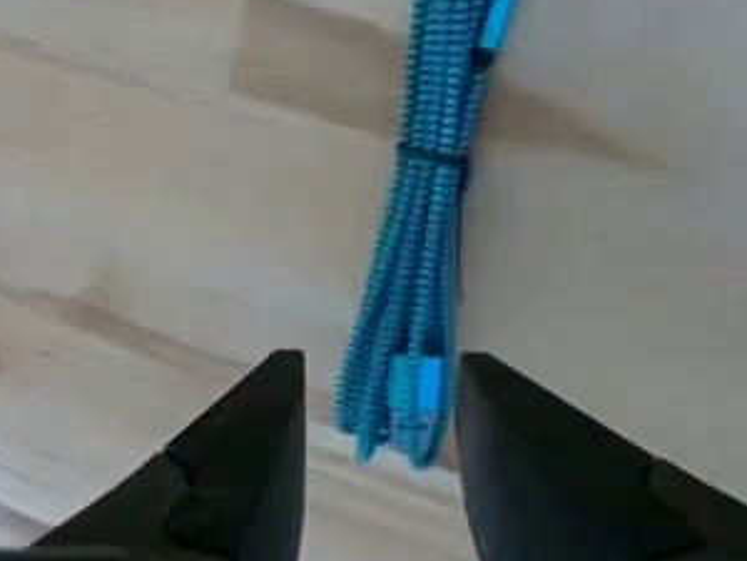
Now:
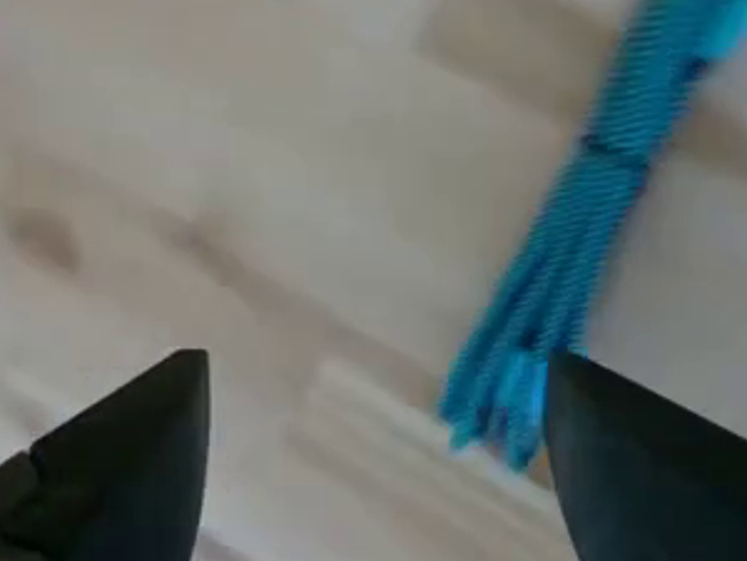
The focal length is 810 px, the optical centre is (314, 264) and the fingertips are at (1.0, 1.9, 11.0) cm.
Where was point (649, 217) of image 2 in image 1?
[481, 204]
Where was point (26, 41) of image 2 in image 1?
out of view
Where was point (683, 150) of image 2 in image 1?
[493, 135]
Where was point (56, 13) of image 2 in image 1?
out of view
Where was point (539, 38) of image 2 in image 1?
[336, 58]
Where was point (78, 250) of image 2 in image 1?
out of view
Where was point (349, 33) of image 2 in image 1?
[171, 93]
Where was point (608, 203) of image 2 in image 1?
[440, 200]
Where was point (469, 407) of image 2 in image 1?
[365, 413]
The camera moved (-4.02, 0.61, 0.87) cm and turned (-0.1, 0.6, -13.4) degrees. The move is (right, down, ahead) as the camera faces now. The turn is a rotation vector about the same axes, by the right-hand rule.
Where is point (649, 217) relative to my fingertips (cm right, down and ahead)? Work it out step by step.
Same point in image 1: (481, 204)
Lens distortion: small
With the camera's turn undone = (481, 204) rotated by (0.1, -0.6, 13.4) degrees = (482, 242)
Parallax in x = 482 − 649 = -167 px
Pixels from centre = 482 − 314 = 168 px
Depth = (focal length × move right − pixels from centre × move ahead) / parallax = (810 × (-4.02) − 168 × 0.87) / (-167) = (-3256.2 − 146.16) / (-167) = -3402.36 / (-167) = 20.4 cm
Right of the camera = (x − centre x) × depth / focal length = (649 − 314) × 20.4 / 810 = 8.4 cm
Down from the camera = (y − centre y) × depth / focal length = (217 − 264) × 20.4 / 810 = -1.2 cm
From the fingertips = (right, down, depth) − fingertips = (8.4, -1.2, 20.4) − (1.0, 1.9, 11.0) = (7.4, -3.1, 9.4) cm
If I closed now, would that point be between the fingertips? no
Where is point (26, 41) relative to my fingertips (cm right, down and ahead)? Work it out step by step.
Same point in image 1: out of view, so can't triangulate
Depth ≈ 26.8 cm
Right of the camera = (x − centre x) × depth / focal length = (26 − 314) × 26.8 / 810 = -9.5 cm
Down from the camera = (y − centre y) × depth / focal length = (41 − 264) × 26.8 / 810 = -7.4 cm
From the fingertips = (right, down, depth) − fingertips = (-9.5, -7.4, 26.8) − (1.0, 1.9, 11.0) = (-10.5, -9.3, 15.8) cm
If I closed now, would that point be between the fingertips? no
